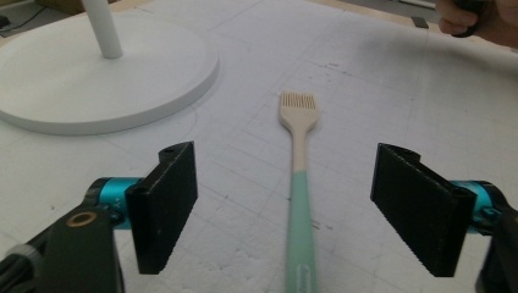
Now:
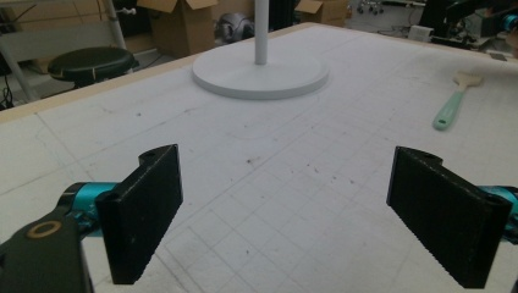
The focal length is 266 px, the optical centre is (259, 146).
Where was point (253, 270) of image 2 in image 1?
out of view
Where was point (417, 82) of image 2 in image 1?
[336, 73]
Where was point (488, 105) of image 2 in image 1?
[418, 108]
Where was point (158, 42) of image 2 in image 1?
out of view
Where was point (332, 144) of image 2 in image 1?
[204, 228]
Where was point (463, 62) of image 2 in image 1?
[388, 35]
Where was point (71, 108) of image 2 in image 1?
out of view
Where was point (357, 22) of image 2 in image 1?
out of view
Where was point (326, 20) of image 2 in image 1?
out of view
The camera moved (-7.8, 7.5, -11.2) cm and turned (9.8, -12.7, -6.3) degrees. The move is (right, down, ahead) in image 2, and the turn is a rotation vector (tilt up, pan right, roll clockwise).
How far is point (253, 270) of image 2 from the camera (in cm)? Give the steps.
Same point in image 1: out of view, so can't triangulate
Depth: about 16.0 cm
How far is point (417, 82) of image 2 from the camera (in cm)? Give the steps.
Same point in image 1: (336, 73)
Lens distortion: small
Corrected for the turn = (336, 73) rotated by (-9.8, 12.7, 6.3) degrees = (408, 128)
Shift in y = 128 - 82 = 46 px
Pixels from centre = 128 - 146 = -18 px
Depth = (focal length * move down - pixels from centre * move ahead) / shift = (266 * 7.5 - (-18) * (-11.2)) / 46 = (1995 - 201.6) / 46 = 1793.4 / 46 = 39.0 cm
